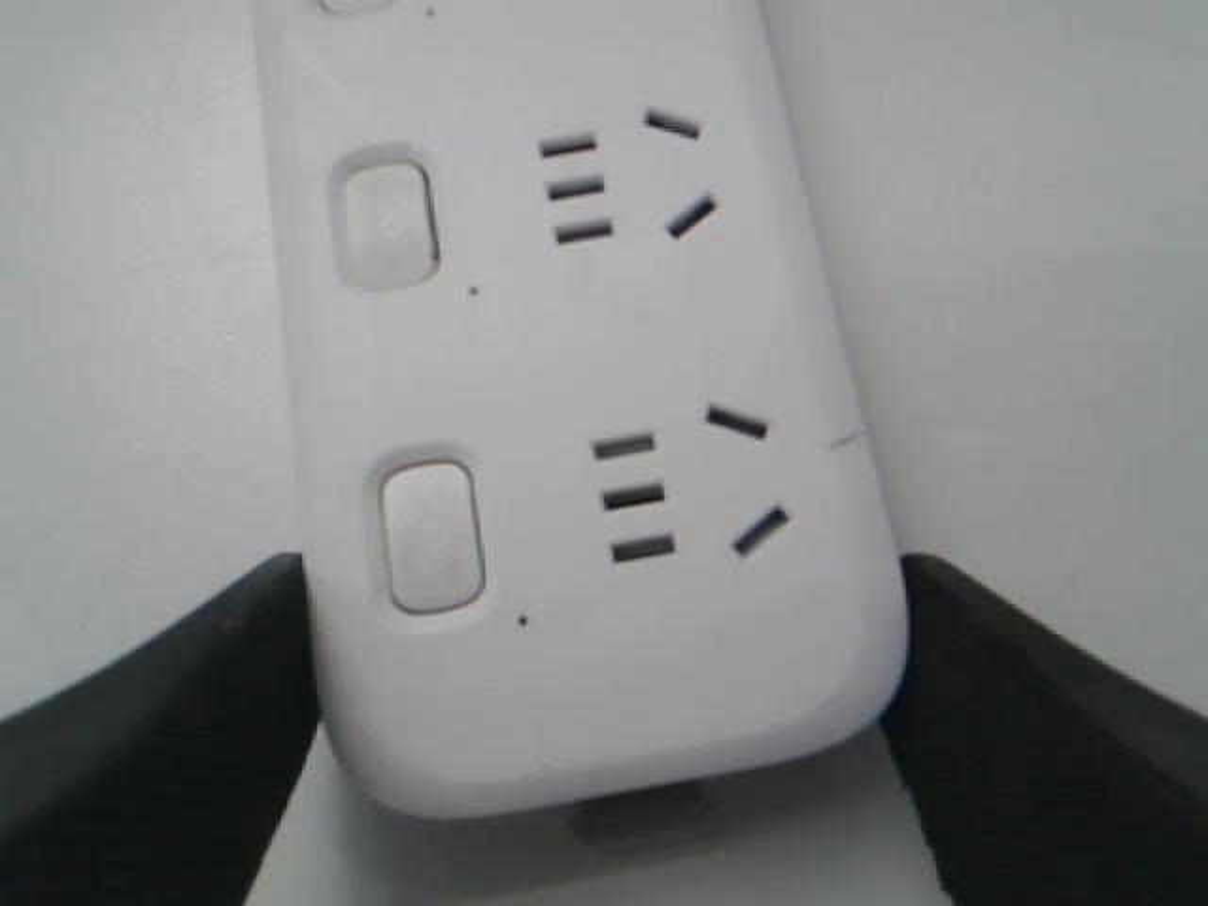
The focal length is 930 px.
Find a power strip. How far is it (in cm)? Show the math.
Location: (569, 340)
Opposite edges: (292, 418), (843, 348)
Size in the image = √((843 − 292)² + (418 − 348)²) = 555 px
Real size ≈ 7.6 cm
Depth = focal length × real size ÷ size in the image = 930 × 7.6 ÷ 555 = 12.7 cm
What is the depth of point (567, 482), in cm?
12.2
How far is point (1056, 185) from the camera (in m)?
0.16
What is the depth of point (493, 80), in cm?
13.9
